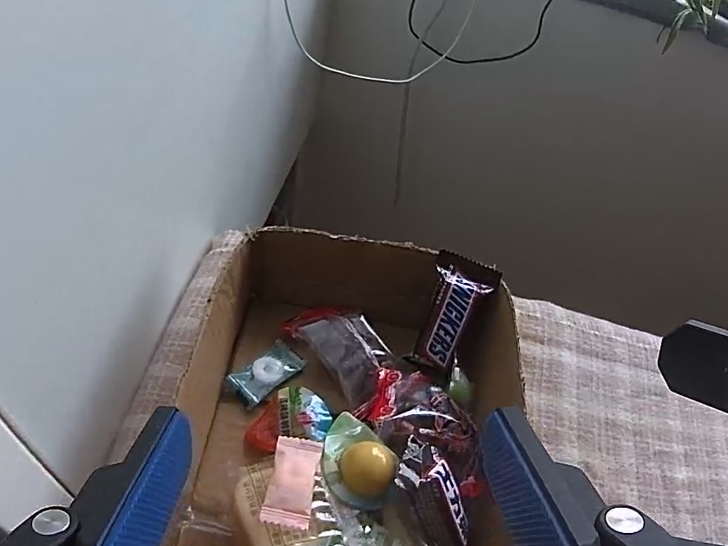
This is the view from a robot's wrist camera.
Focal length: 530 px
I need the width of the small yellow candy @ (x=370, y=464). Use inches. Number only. 1.1
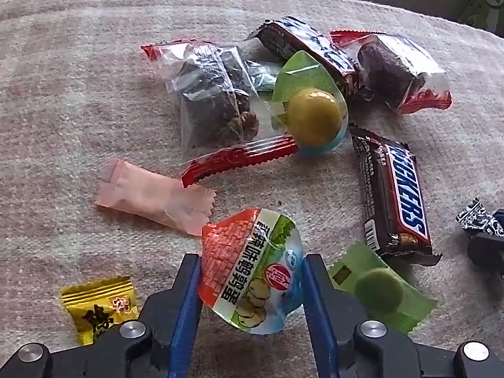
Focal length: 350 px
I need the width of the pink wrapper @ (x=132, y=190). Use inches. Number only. 0.8
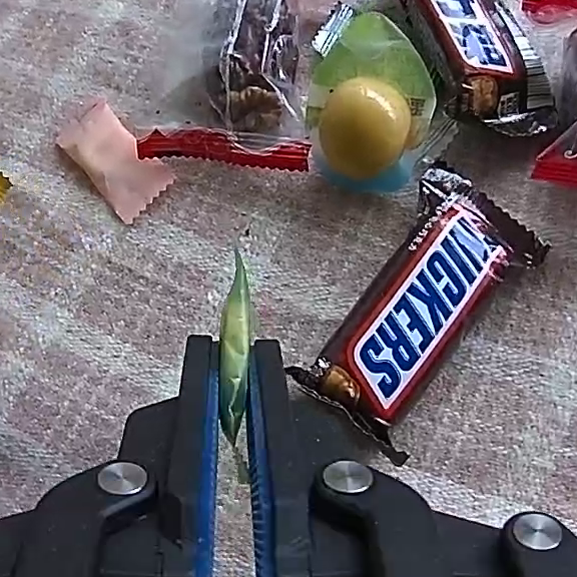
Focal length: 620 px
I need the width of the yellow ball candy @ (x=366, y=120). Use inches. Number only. 1.0
